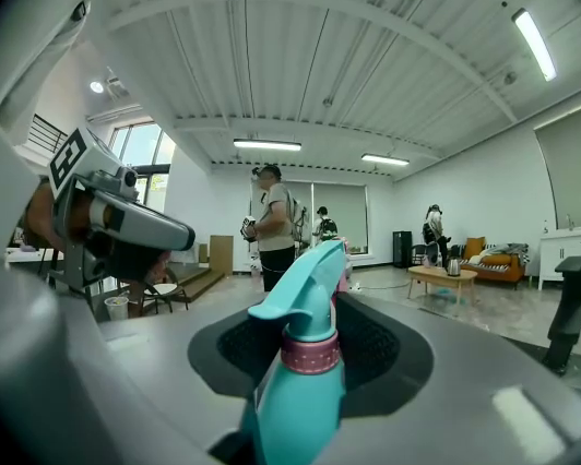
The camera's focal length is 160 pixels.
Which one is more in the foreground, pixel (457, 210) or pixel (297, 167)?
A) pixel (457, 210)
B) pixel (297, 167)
A)
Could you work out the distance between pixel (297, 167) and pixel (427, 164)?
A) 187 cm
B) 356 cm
B)
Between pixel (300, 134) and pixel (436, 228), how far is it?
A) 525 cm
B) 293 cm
B)
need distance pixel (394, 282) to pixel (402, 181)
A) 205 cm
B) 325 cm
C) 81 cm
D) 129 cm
B)
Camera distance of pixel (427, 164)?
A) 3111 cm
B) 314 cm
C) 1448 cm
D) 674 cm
B)
